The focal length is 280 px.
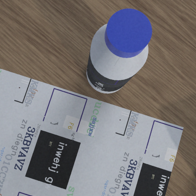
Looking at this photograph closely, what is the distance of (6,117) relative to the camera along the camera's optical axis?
0.993ft

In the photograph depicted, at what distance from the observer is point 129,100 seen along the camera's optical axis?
0.316 meters

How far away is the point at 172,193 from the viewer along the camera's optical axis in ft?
1.007

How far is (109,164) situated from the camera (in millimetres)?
305

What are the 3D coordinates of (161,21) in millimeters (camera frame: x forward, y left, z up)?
(330, -73, 88)

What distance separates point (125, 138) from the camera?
31.0 centimetres

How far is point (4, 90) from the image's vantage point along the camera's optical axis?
306mm

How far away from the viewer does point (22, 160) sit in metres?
0.298

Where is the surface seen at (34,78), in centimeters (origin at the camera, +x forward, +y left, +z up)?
(31.1, 7.0, 2.1)

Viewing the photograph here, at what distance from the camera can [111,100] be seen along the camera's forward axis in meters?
0.314

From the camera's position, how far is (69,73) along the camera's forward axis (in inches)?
12.37
